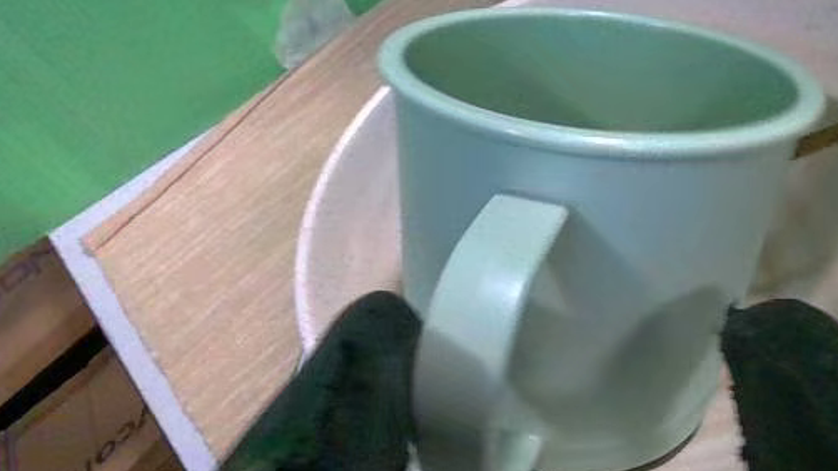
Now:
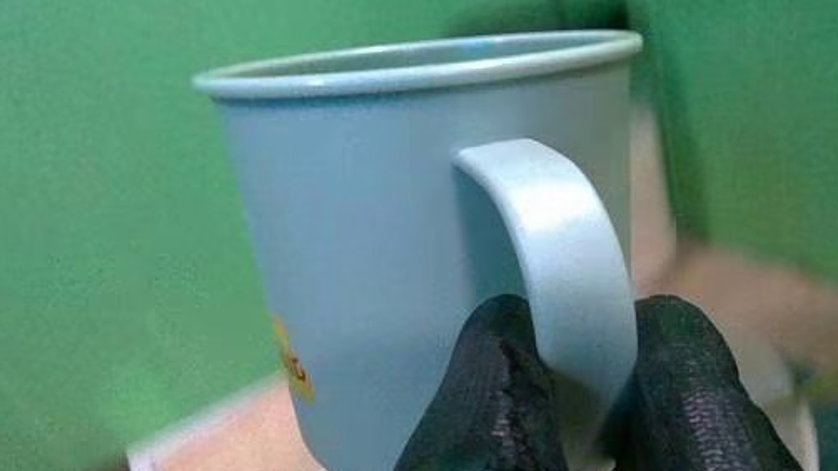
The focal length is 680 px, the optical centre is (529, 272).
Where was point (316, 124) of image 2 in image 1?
moved
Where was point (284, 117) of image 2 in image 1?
moved
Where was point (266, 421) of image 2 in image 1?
[206, 173]
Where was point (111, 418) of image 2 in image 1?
[2, 187]
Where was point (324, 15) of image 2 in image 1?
out of view
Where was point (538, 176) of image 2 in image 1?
moved
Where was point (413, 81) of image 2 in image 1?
moved
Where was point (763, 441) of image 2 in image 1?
on the gripper
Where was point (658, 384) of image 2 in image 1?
on the gripper
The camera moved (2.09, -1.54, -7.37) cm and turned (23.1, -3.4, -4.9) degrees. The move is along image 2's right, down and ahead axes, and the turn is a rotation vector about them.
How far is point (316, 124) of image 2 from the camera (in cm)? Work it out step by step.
Same point in image 1: it moved, so can't triangulate
Depth ≈ 10.4 cm
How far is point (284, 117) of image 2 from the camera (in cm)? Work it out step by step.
Same point in image 1: it moved, so can't triangulate
Depth ≈ 10.6 cm
